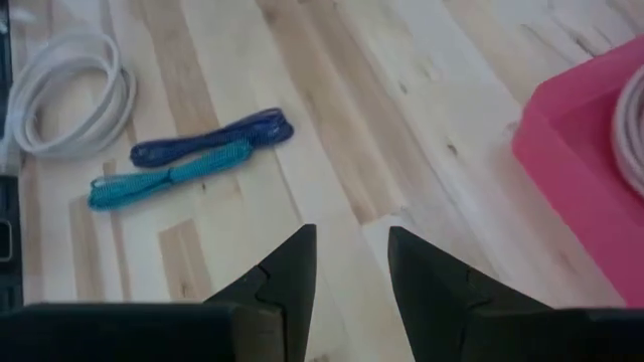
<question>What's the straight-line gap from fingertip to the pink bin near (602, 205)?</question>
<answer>~7.5 inches</answer>
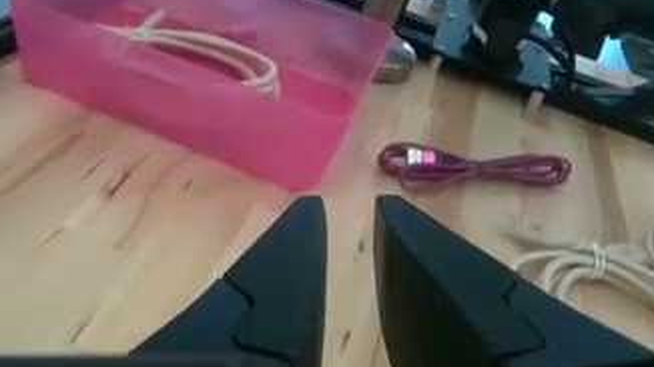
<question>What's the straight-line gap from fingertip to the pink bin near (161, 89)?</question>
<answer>~13.4 inches</answer>
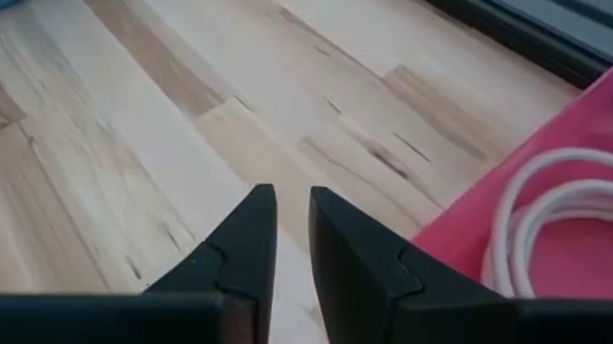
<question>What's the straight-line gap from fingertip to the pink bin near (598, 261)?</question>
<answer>~8.4 inches</answer>
